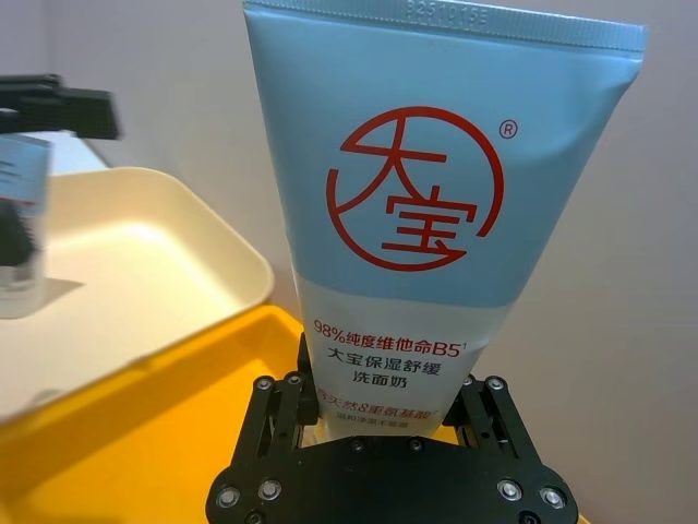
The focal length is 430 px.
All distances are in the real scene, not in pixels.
### Can you measure the spot at pixel (x=606, y=431) to the spot at pixel (x=470, y=55)? Tell me briefly.
Just about 10.8 inches.

### Can you tell how far the spot at pixel (x=321, y=190) is from the camera? Tell me briefly.
3.7 inches, roughly.

### Is the camera closer to the spot at pixel (x=75, y=273) than to the spot at pixel (x=648, y=318)?
nope

### Checking: how far is the spot at pixel (x=430, y=465) from my camera right now? Tell me briefly.
4.5 inches or so.

### From the camera's point of view, is the spot at pixel (x=606, y=431) or the spot at pixel (x=470, y=55) farther away? Tell me briefly.
The spot at pixel (x=606, y=431) is the more distant one.

### Find the depth of the spot at pixel (x=21, y=153). Tell me briefly.
Somewhere near 12.2 inches.

